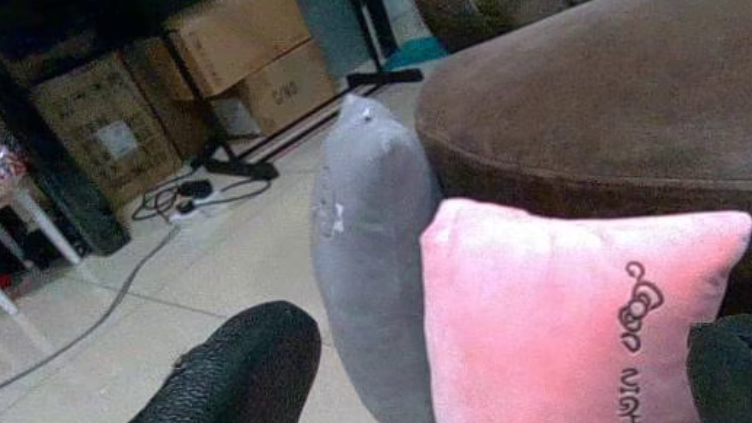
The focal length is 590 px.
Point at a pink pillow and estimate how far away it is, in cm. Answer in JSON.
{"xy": [559, 320], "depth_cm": 41.5}
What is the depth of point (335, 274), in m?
0.62
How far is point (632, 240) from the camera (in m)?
0.40
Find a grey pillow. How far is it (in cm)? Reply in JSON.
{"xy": [376, 196], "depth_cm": 54.6}
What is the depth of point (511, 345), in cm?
43.8
